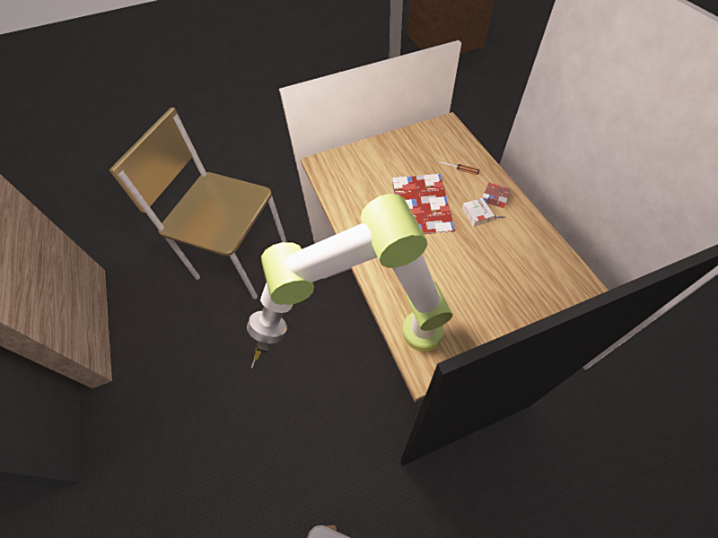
Prompt: I need to know which is nearer the camera, the spot at pixel 648,510 or the book at pixel 426,202.
Response: book at pixel 426,202

Prompt: How much further away from here is the box at pixel 496,195 than the spot at pixel 319,257? Answer in meters. Roughly is fine. Just the number.
Response: 0.6

Prompt: What's the distance from my viewpoint to the spot at pixel 105,517? Answer in meters. Roughly is fine. Just the number.
Response: 1.7

Prompt: Please tell me the depth of the spot at pixel 527,179 as seen from the camera. Answer in meters. Roughly is fine. Just the number.
Response: 1.8

